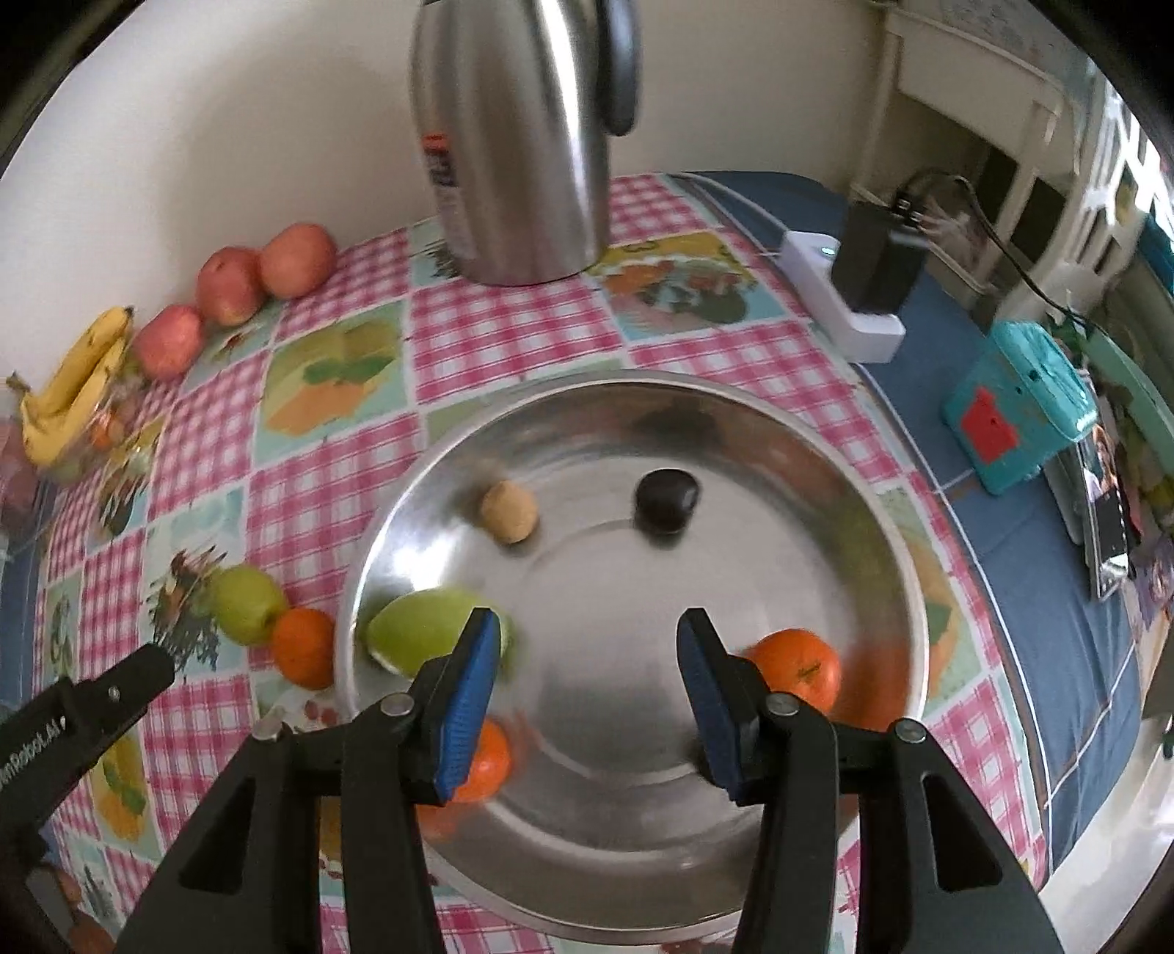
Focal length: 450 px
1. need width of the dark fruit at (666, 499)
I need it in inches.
~1.1 inches
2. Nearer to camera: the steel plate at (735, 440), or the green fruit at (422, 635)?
the green fruit
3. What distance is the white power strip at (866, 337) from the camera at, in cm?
~22.7 centimeters
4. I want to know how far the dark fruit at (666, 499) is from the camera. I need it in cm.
~18.7 centimeters
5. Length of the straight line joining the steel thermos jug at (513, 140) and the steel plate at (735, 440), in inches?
~8.3 inches
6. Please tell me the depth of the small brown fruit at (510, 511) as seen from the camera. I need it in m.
~0.188 meters
